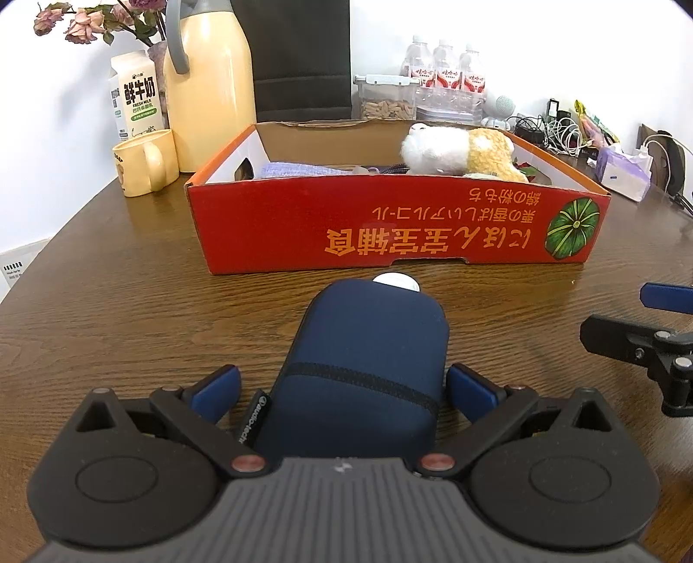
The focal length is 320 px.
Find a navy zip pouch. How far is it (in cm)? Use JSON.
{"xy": [368, 347], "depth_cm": 13.0}
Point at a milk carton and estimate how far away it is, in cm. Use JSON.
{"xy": [137, 98], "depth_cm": 39.7}
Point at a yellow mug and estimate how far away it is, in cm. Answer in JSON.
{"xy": [145, 163], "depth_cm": 35.5}
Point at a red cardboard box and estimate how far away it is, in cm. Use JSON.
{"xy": [390, 234], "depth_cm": 21.2}
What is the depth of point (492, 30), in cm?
52.4
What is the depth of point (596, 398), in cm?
7.4
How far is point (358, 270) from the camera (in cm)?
23.0
